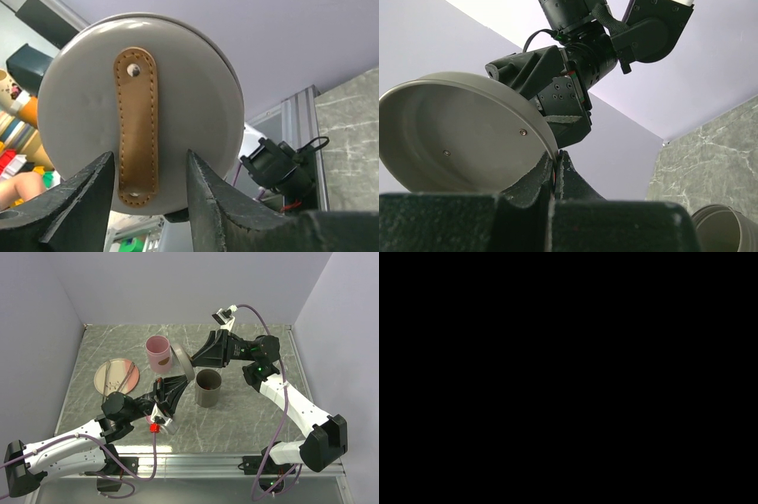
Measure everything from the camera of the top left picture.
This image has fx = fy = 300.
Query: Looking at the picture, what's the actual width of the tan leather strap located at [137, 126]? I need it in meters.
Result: Approximately 0.017 meters.
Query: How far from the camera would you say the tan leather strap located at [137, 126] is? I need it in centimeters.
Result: About 13.9 centimeters.
